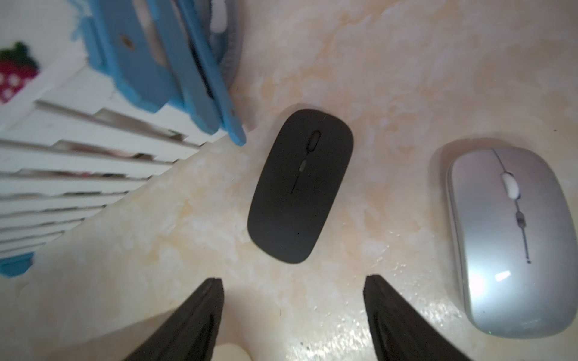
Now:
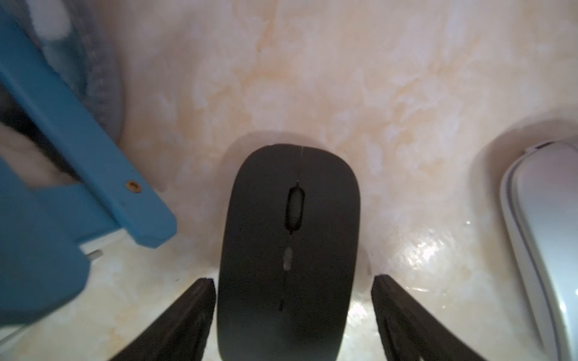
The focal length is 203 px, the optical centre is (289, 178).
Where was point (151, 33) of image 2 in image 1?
[261, 39]
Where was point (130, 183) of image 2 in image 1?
[231, 110]
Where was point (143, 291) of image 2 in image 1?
[211, 180]
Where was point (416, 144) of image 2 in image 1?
[398, 133]
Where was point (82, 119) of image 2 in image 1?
[218, 72]
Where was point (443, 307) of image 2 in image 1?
[395, 246]
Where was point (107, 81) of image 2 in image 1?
[232, 58]
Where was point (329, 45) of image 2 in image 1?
[357, 64]
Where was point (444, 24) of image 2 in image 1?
[431, 65]
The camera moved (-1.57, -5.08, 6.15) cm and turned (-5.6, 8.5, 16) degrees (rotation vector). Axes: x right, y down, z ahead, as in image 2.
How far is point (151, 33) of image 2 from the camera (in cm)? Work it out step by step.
In image 1: (261, 39)
Lens distortion: small, but non-square pixels can throw off triangulation
Depth: about 10.0 cm
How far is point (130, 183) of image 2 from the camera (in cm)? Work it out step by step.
In image 1: (231, 110)
Lens distortion: small
Corrected for the turn = (231, 110) rotated by (5.6, -8.5, -16) degrees = (173, 107)
Parallax in y = 107 - 183 = -76 px
Pixels from centre = 107 - 178 = -71 px
Depth = (focal length * move down - pixels from centre * move ahead) / parallax = (203 * (-5.08) - (-71) * 6.15) / (-76) = (-1031.24 - (-436.65)) / (-76) = -594.59 / (-76) = 7.8 cm
